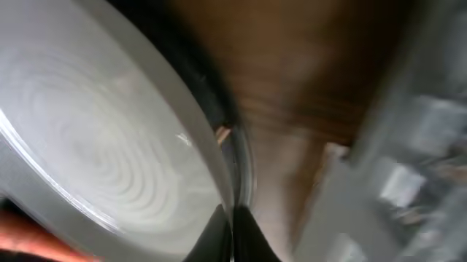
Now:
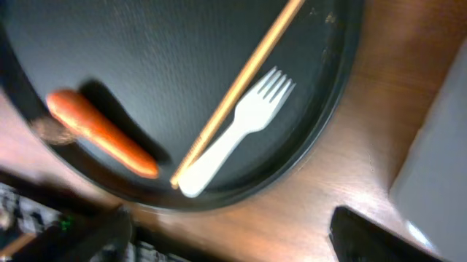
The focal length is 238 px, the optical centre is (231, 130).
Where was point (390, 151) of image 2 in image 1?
[290, 233]
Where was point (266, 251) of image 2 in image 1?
out of view
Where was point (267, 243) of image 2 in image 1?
out of view
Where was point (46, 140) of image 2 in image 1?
out of view
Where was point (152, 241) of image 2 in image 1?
out of view
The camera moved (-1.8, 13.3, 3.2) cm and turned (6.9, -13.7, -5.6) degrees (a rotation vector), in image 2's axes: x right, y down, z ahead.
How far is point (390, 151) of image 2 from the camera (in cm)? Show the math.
Same point in image 1: (290, 233)
Lens distortion: small
Corrected for the turn = (290, 233) rotated by (-6.9, 13.7, 5.6) degrees = (348, 290)
Parallax in y = 290 − 151 = 139 px
Pixels from centre = 290 − 130 = 160 px
Depth = (focal length × move down − pixels from centre × move ahead) / parallax = (238 × 13.3 − 160 × 3.2) / 139 = (3165.4 − 512) / 139 = 2653.4 / 139 = 19.1 cm
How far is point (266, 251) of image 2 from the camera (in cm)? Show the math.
Same point in image 1: out of view, so can't triangulate
Depth by eye ≈ 27.0 cm
